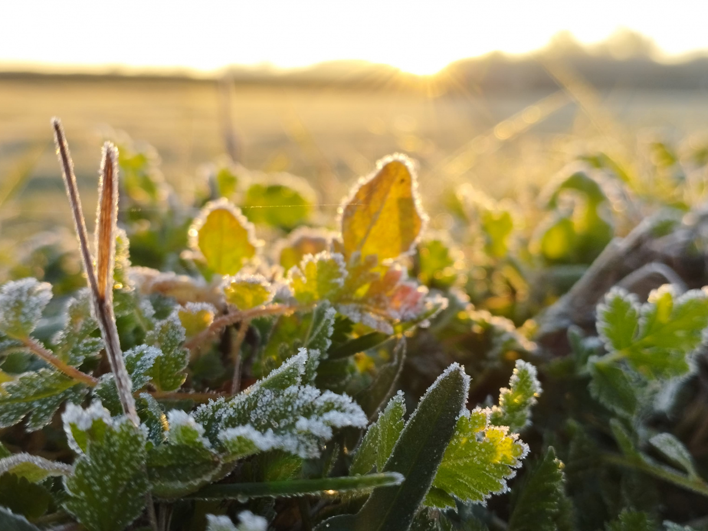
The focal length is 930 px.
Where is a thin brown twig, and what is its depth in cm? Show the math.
Pixel: (105, 256)
Edges: (56, 118), (137, 424)
Size in the image = √((137 - 56)² + (424 - 118)²) = 317 px
Physical size ≈ 4.3 cm
Depth = focal length · physical size / size in the image = 930 · 4.3 / 317 = 12.6 cm
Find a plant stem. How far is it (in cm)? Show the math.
Pixel: (296, 487)
Edges: (187, 495), (402, 478)
Size in the image = √((402 - 187)² + (495 - 478)²) = 216 px
Physical size ≈ 2.9 cm
Depth = focal length · physical size / size in the image = 930 · 2.9 / 216 = 12.5 cm
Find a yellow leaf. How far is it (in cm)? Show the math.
Pixel: (384, 212)
Edges: (364, 256), (407, 157)
Size in the image = √((407 - 364)² + (256 - 157)²) = 108 px
Physical size ≈ 1.9 cm
Depth = focal length · physical size / size in the image = 930 · 1.9 / 108 = 16.4 cm
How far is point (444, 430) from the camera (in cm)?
13.6
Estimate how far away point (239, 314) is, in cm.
15.8
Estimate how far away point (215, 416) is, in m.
0.14
